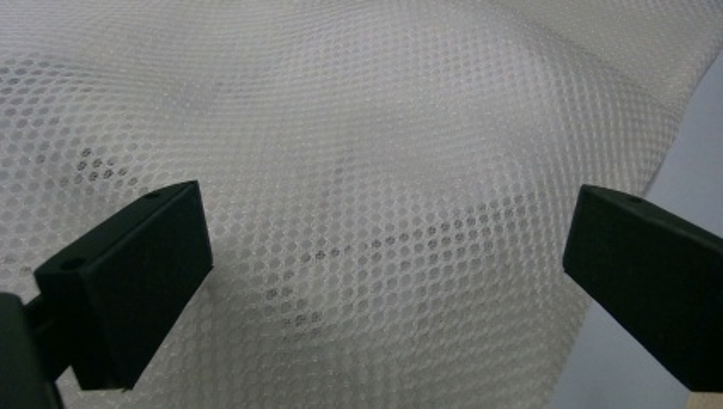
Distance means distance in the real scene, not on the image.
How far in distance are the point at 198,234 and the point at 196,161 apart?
61 mm

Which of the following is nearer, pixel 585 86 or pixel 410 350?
pixel 410 350

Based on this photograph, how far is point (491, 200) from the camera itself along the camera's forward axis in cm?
13.6

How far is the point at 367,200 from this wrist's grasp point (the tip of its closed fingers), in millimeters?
25

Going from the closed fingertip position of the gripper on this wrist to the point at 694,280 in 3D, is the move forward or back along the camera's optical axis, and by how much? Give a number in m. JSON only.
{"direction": "back", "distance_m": 0.047}

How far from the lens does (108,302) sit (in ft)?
0.204

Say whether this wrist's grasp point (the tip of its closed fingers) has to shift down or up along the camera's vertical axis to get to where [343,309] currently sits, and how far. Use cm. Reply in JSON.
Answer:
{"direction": "down", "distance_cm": 3.2}

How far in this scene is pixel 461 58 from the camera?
0.163 meters

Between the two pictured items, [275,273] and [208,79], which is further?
[208,79]

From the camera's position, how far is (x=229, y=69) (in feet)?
0.557

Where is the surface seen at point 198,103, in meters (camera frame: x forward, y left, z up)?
(0.158, 0.070, 0.044)

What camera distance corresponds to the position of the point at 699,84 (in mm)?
186

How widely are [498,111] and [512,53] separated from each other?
0.030 metres

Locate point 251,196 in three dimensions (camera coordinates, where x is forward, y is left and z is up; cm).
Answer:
(13.4, 4.0, 0.3)

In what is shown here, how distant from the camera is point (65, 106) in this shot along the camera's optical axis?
0.136 meters

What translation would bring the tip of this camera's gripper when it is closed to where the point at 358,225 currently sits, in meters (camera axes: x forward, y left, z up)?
(0.019, 0.011, -0.005)

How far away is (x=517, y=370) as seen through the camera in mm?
119

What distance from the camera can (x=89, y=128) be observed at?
135 mm

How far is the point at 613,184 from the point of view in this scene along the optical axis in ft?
0.480

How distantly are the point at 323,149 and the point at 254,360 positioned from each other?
0.261 ft

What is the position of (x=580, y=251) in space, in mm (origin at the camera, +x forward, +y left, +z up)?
(90, -53, -11)

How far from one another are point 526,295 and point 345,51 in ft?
0.420

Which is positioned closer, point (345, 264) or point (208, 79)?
point (345, 264)

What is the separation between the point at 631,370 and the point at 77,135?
0.704 feet

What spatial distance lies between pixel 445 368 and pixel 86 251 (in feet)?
0.334
